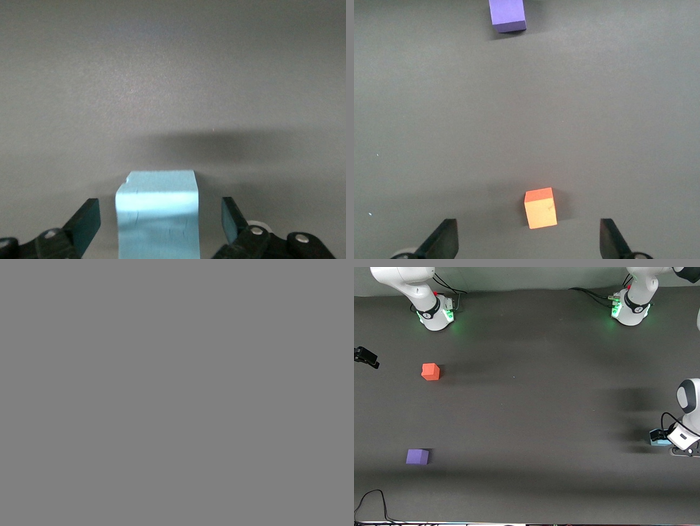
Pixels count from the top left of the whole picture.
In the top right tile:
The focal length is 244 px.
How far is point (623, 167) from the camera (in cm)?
55.6
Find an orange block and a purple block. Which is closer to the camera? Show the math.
Orange block: pixel (541, 209), depth ≈ 51.2 cm
Purple block: pixel (507, 11), depth ≈ 44.5 cm
Comparison: 44.5 < 51.2
Closer: purple block
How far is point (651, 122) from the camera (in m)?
0.538
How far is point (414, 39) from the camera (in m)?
0.510
